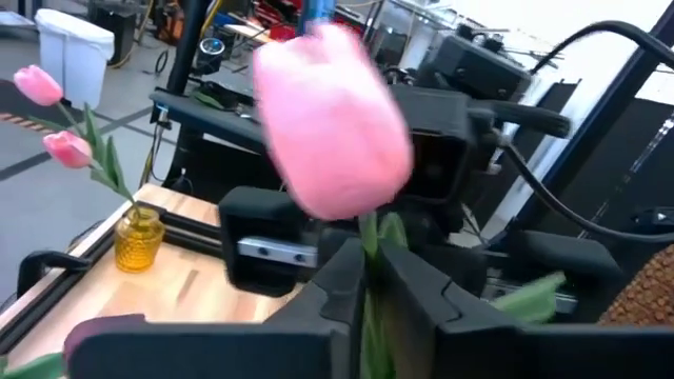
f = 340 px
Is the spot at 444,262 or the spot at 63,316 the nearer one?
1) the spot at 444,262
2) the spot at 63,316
1)
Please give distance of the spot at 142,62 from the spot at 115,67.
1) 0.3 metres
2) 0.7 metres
2)
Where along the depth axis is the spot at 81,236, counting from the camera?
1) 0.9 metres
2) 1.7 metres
2)
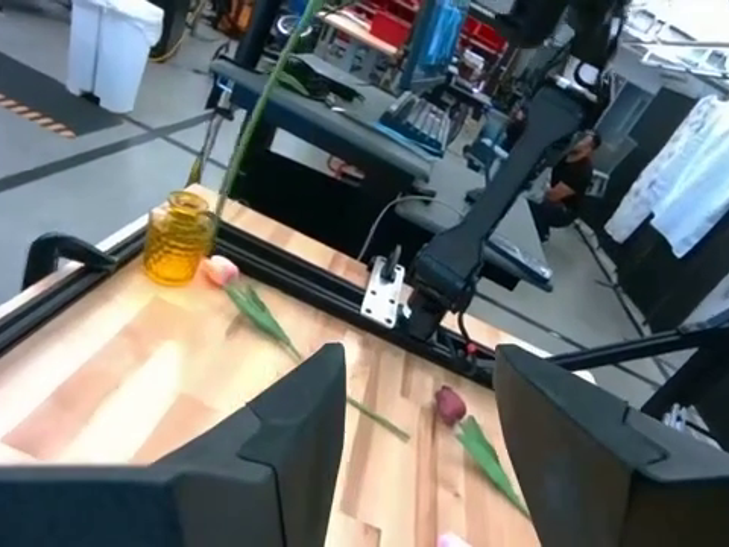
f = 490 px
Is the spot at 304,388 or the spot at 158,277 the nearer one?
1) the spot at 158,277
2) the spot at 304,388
2)
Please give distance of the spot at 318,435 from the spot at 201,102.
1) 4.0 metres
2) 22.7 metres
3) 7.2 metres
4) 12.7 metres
1)
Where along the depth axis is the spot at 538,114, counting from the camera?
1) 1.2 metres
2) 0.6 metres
2)
